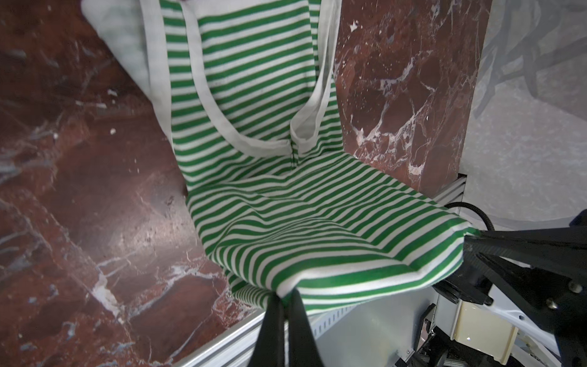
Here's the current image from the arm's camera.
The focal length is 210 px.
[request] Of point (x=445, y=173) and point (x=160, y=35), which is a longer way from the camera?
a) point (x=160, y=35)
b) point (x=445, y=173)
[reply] b
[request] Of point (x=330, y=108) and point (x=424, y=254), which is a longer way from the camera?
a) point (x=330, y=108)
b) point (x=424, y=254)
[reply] a
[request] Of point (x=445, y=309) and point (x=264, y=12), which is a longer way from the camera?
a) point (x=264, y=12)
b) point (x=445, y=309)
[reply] b
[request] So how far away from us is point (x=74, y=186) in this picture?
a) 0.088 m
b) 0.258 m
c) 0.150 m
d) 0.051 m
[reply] c
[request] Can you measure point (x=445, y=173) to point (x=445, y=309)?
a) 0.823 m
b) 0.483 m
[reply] b
